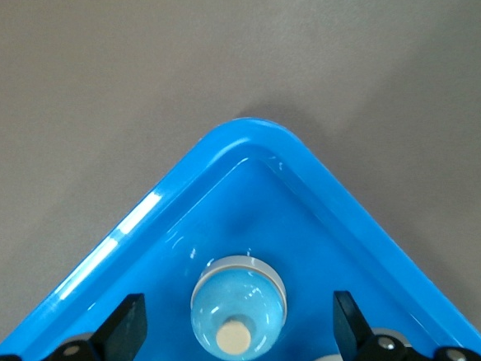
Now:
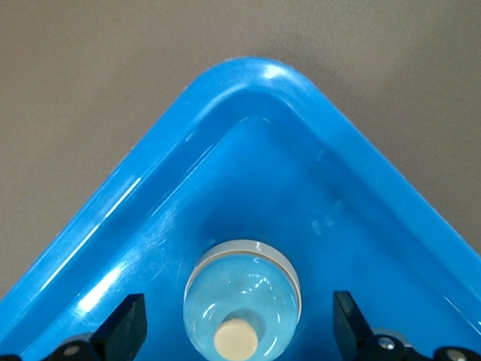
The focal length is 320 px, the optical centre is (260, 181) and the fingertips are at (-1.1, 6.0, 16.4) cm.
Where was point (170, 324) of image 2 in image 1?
[177, 323]
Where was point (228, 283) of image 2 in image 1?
[228, 292]
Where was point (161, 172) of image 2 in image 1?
[177, 202]
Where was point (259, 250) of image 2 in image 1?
[254, 265]
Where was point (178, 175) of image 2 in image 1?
[189, 203]
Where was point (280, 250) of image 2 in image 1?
[271, 265]
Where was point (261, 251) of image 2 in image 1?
[255, 266]
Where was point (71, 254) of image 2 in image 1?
[97, 267]
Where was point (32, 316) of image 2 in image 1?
[58, 321]
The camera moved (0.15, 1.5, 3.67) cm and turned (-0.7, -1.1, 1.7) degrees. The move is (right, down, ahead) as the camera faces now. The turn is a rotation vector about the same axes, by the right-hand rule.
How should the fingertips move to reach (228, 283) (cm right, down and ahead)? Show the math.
Same point in image 1: (228, 292)
Lens distortion: small, but the parallax is too slight for a reliable depth
Depth: about 13.1 cm
Right of the camera = (x - centre x) * depth / focal length = (228 - 260) * 13.1 / 320 = -1.3 cm
Down from the camera = (y - centre y) * depth / focal length = (283 - 181) * 13.1 / 320 = 4.2 cm
From the fingertips = (right, down, depth) - fingertips = (-1.3, 4.2, 13.1) - (-1.1, 6.0, 16.4) = (-0.2, -1.8, -3.3) cm
Between the fingers? no
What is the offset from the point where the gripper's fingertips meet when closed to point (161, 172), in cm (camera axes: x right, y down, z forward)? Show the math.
Same point in image 1: (177, 202)
Lens distortion: small
With the camera's turn undone = (177, 202) rotated by (0.7, 1.1, -1.7) degrees = (184, 200)
Parallax in y = 200 - 172 = 28 px
Pixels from centre = 200 - 181 = 19 px
Depth = (focal length * move down - pixels from centre * move ahead) / parallax = (320 * 1.5 - 19 * 3.67) / 28 = (480 - 69.73) / 28 = 410.27 / 28 = 14.7 cm
Right of the camera = (x - centre x) * depth / focal length = (161 - 260) * 14.7 / 320 = -4.5 cm
Down from the camera = (y - centre y) * depth / focal length = (172 - 181) * 14.7 / 320 = -0.4 cm
From the fingertips = (right, down, depth) - fingertips = (-4.5, -0.4, 14.7) - (-1.1, 6.0, 16.4) = (-3.4, -6.4, -1.7) cm
Between the fingers? no
